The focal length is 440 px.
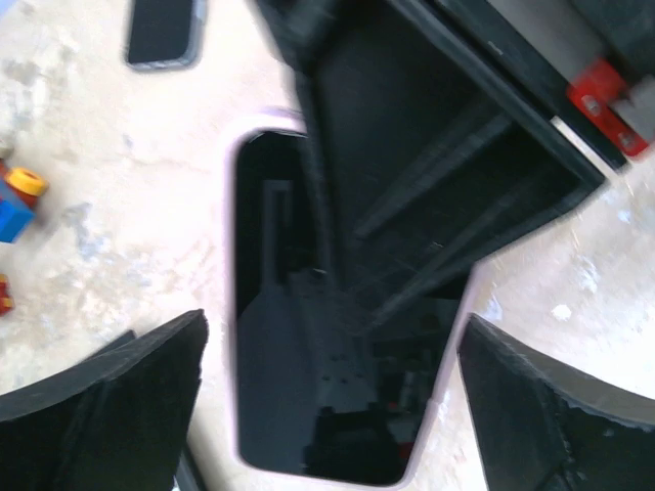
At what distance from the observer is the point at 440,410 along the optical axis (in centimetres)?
29.6

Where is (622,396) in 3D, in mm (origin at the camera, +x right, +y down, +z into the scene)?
(55, 28, 77)

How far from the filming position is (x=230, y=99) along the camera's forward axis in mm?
385

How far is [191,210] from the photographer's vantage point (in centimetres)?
37.8

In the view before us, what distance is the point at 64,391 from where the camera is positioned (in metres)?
0.09

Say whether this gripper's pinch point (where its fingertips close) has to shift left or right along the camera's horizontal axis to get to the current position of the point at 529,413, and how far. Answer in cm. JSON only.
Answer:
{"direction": "right", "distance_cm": 4.0}

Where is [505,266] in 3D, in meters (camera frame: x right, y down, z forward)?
(0.124, 0.015, 0.299)

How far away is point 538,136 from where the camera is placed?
7.7 cm

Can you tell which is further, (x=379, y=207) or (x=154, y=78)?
(x=154, y=78)

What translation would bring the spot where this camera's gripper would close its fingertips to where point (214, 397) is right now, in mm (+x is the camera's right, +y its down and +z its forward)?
(-89, 93, 197)

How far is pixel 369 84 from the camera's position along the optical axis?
88 mm

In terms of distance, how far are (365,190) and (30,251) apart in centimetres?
42.7

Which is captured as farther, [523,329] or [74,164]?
[74,164]

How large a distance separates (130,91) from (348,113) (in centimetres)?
39.1

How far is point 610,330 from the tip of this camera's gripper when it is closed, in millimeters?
224

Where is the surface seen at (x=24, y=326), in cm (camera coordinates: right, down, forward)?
(-27.3, 7.3, 41.0)

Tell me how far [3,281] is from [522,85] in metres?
0.48

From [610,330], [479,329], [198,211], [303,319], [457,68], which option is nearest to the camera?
[457,68]

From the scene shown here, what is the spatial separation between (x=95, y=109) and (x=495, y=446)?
0.45m

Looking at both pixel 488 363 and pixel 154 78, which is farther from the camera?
pixel 154 78

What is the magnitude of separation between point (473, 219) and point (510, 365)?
34mm

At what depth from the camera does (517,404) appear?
94 millimetres

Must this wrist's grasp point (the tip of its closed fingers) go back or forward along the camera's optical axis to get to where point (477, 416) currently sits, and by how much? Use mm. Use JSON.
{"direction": "back", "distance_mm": 25}

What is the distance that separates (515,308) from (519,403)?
0.22 m

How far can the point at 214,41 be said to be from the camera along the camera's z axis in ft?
1.31

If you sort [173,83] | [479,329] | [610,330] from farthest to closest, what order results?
[173,83] → [610,330] → [479,329]

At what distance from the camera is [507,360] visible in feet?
0.33
